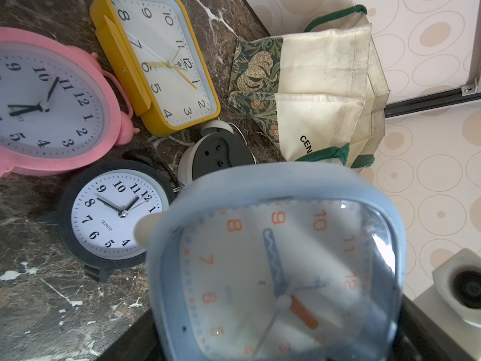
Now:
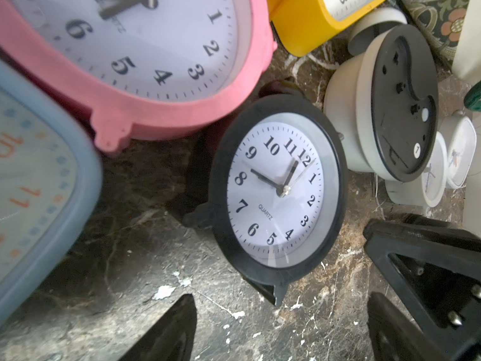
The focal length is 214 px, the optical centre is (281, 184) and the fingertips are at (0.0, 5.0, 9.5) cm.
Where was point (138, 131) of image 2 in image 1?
[18, 170]
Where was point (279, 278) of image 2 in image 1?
[105, 264]
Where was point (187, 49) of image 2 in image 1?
[64, 131]
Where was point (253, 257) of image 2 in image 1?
[88, 251]
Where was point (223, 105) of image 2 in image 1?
[79, 162]
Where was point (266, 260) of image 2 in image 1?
[100, 254]
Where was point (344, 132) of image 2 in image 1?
[184, 184]
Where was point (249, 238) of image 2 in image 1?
[89, 240]
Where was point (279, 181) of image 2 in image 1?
[122, 207]
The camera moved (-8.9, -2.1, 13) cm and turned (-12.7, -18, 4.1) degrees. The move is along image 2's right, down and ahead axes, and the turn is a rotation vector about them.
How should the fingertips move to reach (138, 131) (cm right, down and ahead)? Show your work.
In image 1: (18, 170)
Lens distortion: small, but non-square pixels can throw off triangulation
Estimated depth ≈ 8.6 cm
Right of the camera = (x - centre x) × depth / focal length = (138 - 281) × 8.6 / 214 = -5.7 cm
Down from the camera = (y - centre y) × depth / focal length = (131 - 184) × 8.6 / 214 = -2.1 cm
Offset = (right, down, depth) - fingertips = (-5.7, -2.1, 8.6) - (0.0, 5.0, 9.5) = (-5.7, -7.1, -0.9) cm
If I closed now, would that point be between the fingertips? no
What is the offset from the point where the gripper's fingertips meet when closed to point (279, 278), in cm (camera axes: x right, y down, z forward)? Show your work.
In image 1: (105, 264)
Lens distortion: small
With the camera's turn undone = (105, 264) rotated by (12.7, 18, -4.1) degrees = (206, 212)
Parallax in x = 206 - 279 = -73 px
Pixels from centre = 206 - 281 = -75 px
Depth = (focal length × move right - pixels from centre × move ahead) / parallax = (214 × (-8.9) - (-75) × 13) / (-73) = (-1904.6 - (-975)) / (-73) = -929.6 / (-73) = 12.7 cm
Right of the camera ≈ -0.1 cm
Down from the camera ≈ 5.2 cm
Offset = (right, down, depth) - fingertips = (-0.1, 5.2, 12.7) - (0.0, 5.0, 9.5) = (-0.1, 0.2, 3.2) cm
If I closed now, would that point be between the fingertips? no
